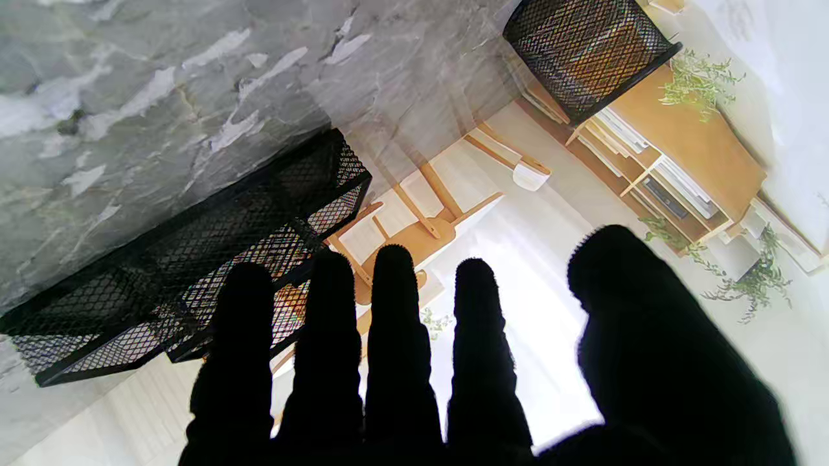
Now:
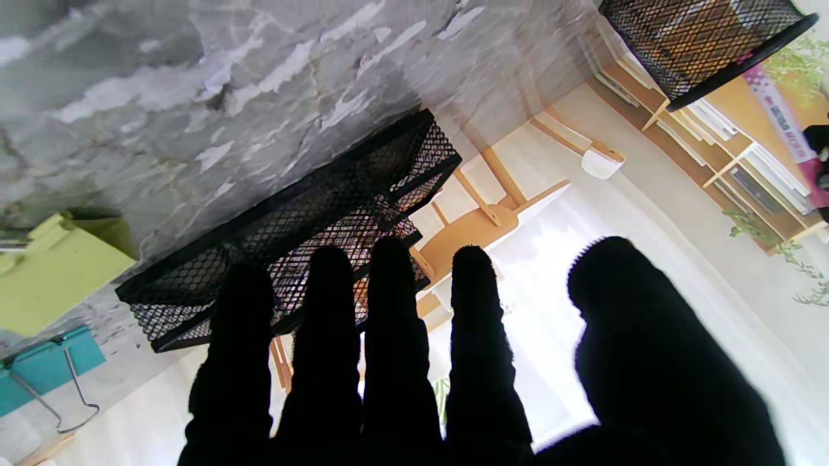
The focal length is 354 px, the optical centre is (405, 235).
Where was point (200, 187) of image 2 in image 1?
[77, 211]
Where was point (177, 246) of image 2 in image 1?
[65, 272]
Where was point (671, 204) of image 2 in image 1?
[593, 213]
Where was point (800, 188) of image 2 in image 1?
[703, 194]
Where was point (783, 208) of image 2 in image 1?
[690, 213]
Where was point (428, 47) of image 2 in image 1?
[318, 71]
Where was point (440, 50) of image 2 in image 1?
[334, 74]
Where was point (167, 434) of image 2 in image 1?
out of view
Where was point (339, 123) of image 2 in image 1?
[233, 144]
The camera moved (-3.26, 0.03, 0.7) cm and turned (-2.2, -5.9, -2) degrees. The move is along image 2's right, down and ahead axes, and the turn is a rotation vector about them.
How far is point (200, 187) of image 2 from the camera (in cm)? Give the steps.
In image 1: (77, 211)
Lens distortion: small
Corrected for the turn = (77, 211) rotated by (2.2, 5.9, 2) degrees = (139, 190)
Parallax in x = 139 − 200 = -61 px
Pixels from centre = 139 − 405 = -266 px
Depth = (focal length × move right − pixels from centre × move ahead) ÷ parallax = (354 × (-3.26) − (-266) × 0.7) ÷ (-61) = (-1154.04 − (-186.2)) ÷ (-61) = -967.84 ÷ (-61) = 15.9 cm
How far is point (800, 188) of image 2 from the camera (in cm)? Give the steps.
In image 1: (703, 194)
Lens distortion: too large to triangulate
Depth by eye ≈ 46.7 cm
